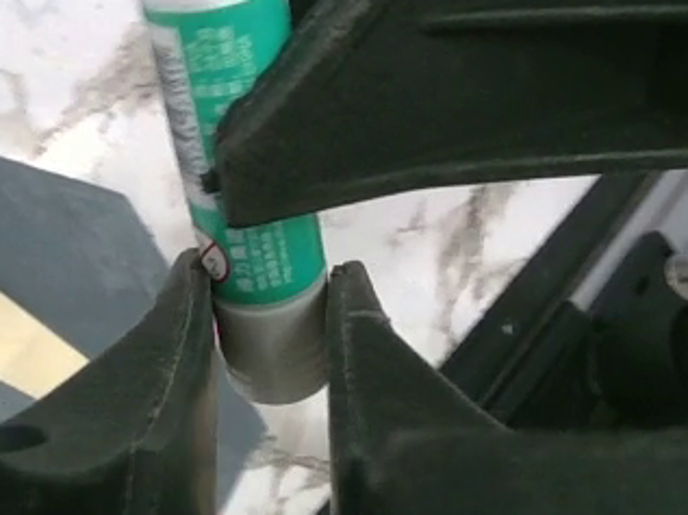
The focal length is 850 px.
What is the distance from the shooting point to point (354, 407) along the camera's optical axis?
0.084 metres

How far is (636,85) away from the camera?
0.132 metres

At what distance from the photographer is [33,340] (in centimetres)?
32.9

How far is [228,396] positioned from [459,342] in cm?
36.4

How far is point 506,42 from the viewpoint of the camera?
0.388 feet

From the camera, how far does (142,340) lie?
0.340 ft

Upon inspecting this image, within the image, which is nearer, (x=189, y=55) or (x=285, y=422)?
(x=285, y=422)

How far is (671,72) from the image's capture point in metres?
0.130

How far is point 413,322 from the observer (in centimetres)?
43.2

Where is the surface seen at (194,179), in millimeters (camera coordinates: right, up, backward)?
(-21, 11, -115)

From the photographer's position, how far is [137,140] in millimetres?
374

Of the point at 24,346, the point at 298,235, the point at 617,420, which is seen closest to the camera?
the point at 298,235

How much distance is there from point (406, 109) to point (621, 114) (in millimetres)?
38

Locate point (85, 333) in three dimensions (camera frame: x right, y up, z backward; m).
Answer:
(-0.102, -0.030, -0.338)

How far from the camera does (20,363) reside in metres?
0.324

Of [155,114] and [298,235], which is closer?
[298,235]

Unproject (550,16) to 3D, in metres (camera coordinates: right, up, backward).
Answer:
(0.028, 0.033, -0.114)

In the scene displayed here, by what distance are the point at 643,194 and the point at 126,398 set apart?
0.511 meters

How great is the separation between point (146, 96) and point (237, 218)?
28.7 cm

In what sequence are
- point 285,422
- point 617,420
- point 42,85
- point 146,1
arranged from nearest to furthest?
point 285,422 < point 146,1 < point 42,85 < point 617,420

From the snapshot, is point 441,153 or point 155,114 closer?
point 441,153

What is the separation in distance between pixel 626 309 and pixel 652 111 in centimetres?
38.4
